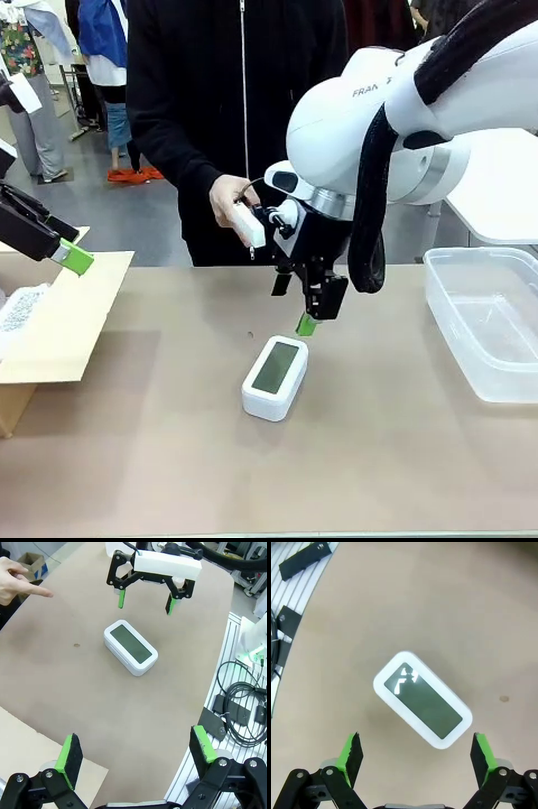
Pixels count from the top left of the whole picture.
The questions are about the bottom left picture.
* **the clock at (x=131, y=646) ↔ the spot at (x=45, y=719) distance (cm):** 23.3
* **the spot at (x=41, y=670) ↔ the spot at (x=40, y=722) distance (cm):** 11.4
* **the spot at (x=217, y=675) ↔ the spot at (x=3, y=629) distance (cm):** 64.1
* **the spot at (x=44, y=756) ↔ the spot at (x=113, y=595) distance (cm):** 42.8
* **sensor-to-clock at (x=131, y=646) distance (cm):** 42.0
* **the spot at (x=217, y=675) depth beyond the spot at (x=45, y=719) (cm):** 23.5
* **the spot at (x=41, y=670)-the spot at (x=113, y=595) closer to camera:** spot at (x=41, y=670)
